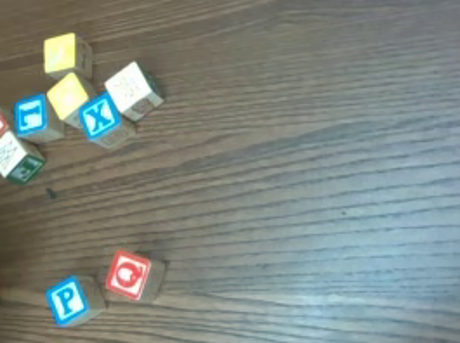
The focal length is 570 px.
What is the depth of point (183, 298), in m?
0.423
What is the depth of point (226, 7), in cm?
43.8
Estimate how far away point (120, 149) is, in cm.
46.1
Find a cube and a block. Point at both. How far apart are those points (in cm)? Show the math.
Cube: at (39, 125), depth ~ 46.2 cm
Block: at (77, 304), depth ~ 42.3 cm
Offset across the image ~ 14.5 cm
Depth offset = 46.2 - 42.3 = 3.9 cm
Total distance = sqrt(offset across the image**2 + depth offset**2) = sqrt(14.5**2 + 3.9**2) = 15.0 cm
